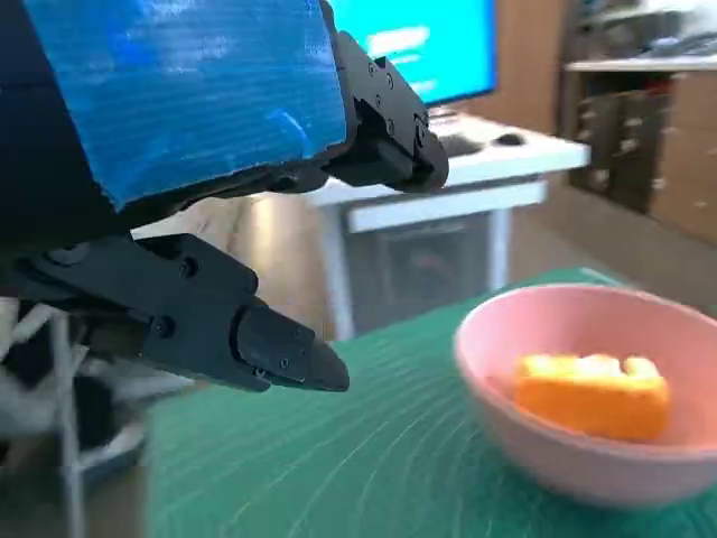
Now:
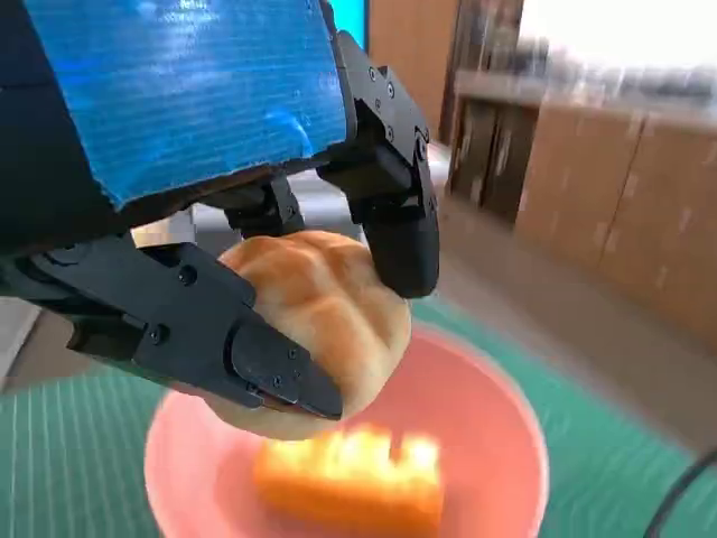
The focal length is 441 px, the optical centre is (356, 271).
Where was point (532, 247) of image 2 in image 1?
[674, 227]
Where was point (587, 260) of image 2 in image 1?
out of view
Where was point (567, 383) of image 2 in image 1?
out of view
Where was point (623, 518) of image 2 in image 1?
out of view
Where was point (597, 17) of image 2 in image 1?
out of view
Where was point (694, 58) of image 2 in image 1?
out of view
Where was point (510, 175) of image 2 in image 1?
[641, 153]
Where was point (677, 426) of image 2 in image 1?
out of view
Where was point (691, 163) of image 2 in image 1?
out of view
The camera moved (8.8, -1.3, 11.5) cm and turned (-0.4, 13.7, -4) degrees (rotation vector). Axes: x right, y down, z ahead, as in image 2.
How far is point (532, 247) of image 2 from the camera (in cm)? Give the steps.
In image 1: (674, 227)
Lens distortion: small
With the camera's turn undone = (674, 227) rotated by (0.4, -13.7, 4) degrees = (537, 246)
Parallax in x = 537 - 532 = 5 px, too small to triangulate
Estimated depth ≈ 247.3 cm
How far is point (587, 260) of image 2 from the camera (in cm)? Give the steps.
In image 1: out of view, so can't triangulate
Estimated depth ≈ 209.2 cm
